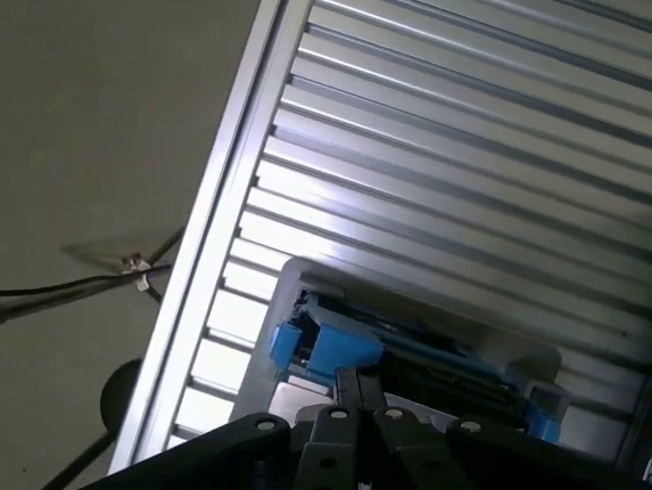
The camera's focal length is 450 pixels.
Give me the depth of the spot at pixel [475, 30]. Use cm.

32.9 cm.

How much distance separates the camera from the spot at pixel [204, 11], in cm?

113.1 cm.

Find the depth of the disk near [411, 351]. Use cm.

19.6 cm.

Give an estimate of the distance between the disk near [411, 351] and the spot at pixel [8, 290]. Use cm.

128.9 cm.

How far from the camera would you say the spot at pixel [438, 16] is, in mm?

329 mm.

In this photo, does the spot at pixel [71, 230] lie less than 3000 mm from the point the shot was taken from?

Yes.

